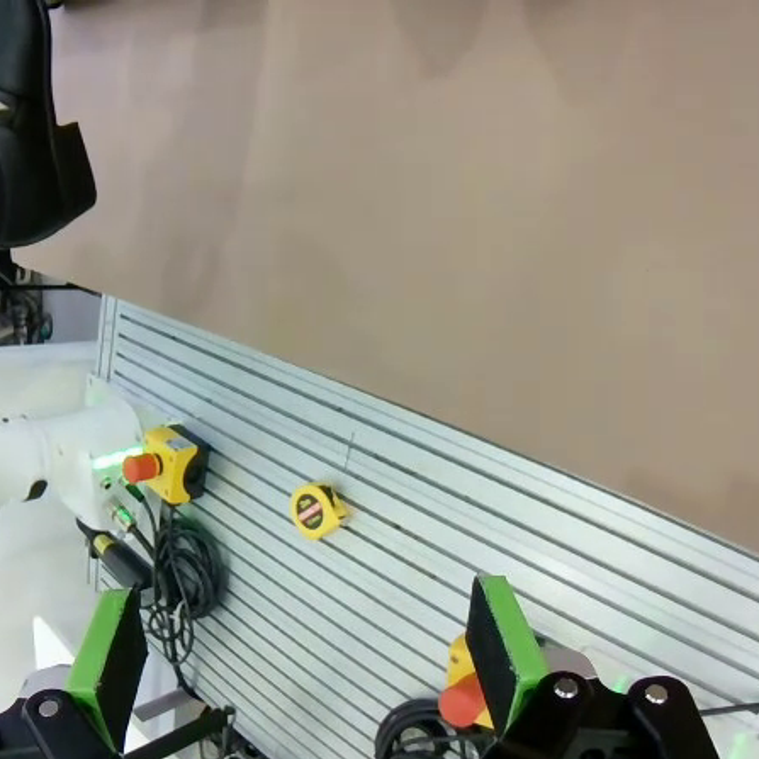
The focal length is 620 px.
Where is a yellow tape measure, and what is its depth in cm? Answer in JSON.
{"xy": [316, 506], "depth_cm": 65.7}
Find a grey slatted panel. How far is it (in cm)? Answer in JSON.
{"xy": [517, 511], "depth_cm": 51.6}
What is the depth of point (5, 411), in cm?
183.0
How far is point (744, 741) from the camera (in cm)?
36.5
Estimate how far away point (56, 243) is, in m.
0.75
